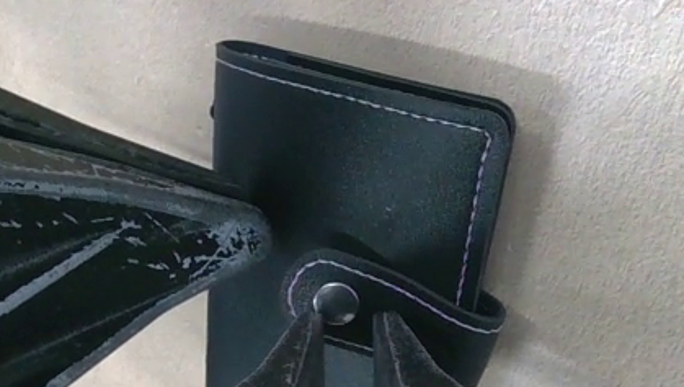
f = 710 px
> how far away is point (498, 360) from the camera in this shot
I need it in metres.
Approximately 0.16 m.
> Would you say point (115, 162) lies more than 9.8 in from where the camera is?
No.
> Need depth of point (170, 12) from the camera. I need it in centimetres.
I'd estimate 19 cm.
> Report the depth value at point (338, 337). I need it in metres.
0.16 m, roughly.
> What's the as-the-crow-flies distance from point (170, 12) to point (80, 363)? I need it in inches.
Close to 4 in.
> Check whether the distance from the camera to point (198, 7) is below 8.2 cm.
No.
